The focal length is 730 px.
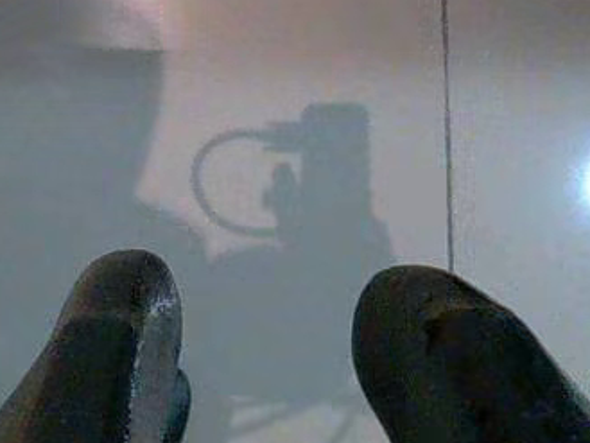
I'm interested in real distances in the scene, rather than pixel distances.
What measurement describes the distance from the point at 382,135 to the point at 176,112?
6.85 inches

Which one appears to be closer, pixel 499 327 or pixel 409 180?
pixel 499 327

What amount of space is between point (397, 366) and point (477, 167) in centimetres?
56.4

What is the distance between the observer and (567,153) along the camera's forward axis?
0.640 m

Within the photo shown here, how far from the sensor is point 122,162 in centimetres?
60.0

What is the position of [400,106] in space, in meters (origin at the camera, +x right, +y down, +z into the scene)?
(0.087, -0.096, 0.623)

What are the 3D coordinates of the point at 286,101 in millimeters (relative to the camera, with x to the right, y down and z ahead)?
(-9, -101, 615)

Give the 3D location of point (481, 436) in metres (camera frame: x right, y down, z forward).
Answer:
(0.017, 0.020, 0.068)

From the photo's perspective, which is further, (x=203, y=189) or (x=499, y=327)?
(x=203, y=189)

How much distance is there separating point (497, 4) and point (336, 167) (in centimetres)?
19.5

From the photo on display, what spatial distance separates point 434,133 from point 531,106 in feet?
0.284

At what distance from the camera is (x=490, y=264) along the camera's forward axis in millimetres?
631

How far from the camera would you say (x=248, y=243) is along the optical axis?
60.5cm

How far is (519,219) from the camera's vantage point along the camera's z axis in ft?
2.082

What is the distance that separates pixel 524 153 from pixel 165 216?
30.7cm

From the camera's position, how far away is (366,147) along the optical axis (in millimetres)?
618

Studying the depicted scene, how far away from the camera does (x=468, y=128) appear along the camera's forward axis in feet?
2.068

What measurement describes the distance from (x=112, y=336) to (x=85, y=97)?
56.5cm

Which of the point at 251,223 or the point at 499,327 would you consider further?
the point at 251,223

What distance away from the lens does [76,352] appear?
0.068 meters

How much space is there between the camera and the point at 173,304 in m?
0.090
